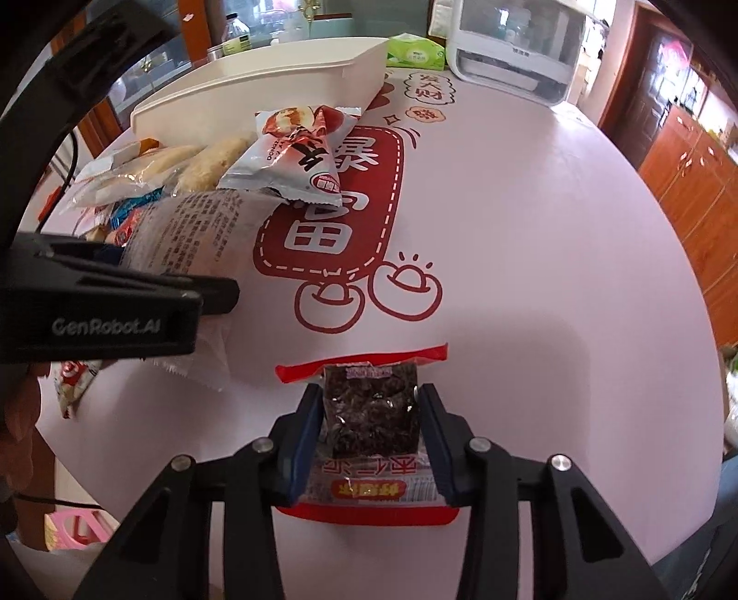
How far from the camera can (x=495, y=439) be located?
0.122 metres

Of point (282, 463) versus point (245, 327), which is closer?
point (282, 463)

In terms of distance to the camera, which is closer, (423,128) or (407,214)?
(407,214)

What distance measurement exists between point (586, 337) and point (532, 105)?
48.6 centimetres

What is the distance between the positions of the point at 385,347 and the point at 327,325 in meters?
0.033

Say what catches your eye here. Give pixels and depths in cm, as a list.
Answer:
- dark seaweed-snack packet [369, 416]: 10.8 cm

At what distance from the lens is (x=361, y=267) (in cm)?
16.7

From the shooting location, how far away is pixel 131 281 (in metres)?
0.071

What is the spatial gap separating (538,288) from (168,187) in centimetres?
29.8

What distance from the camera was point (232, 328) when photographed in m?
0.148

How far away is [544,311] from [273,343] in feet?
0.536

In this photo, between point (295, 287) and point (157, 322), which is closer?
point (157, 322)

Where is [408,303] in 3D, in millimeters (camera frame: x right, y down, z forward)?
(22, -8, 156)

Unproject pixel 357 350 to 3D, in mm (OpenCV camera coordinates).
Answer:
(-7, 17, 144)

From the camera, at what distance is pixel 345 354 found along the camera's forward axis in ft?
0.468

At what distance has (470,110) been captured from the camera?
29.5 cm

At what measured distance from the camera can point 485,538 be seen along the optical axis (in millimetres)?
42

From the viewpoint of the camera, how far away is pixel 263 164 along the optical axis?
0.533ft
